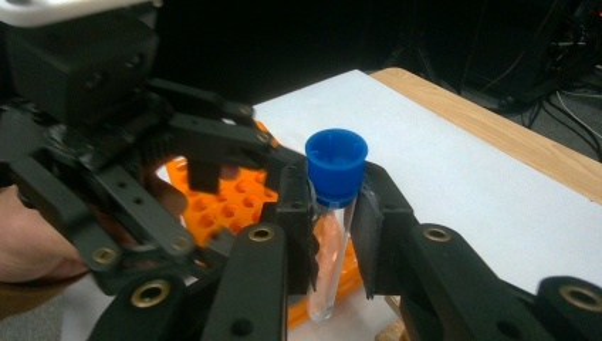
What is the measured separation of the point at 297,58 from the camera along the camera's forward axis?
1.20 meters

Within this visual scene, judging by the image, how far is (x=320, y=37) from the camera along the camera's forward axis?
48.44 inches

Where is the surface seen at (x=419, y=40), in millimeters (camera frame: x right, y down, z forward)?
(561, -610, 1446)

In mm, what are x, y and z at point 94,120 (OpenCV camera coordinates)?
(-89, -22, 133)

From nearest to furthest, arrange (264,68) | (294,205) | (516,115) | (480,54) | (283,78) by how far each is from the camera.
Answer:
1. (294,205)
2. (264,68)
3. (283,78)
4. (480,54)
5. (516,115)

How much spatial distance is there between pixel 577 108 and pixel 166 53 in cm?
182.6

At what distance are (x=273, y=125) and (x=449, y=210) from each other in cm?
27.1

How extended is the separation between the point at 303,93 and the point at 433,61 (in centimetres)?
119.7

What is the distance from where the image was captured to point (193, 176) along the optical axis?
0.584ft

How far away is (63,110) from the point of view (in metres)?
0.11

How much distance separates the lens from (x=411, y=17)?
139.0cm

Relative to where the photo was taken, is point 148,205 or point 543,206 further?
point 543,206

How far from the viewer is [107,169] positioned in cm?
12.2

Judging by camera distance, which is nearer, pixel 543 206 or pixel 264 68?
pixel 543 206

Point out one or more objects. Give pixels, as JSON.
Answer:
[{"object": "blue cap", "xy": [335, 164]}]

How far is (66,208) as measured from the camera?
105mm

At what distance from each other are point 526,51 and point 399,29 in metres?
0.54

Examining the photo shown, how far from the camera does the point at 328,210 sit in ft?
0.25
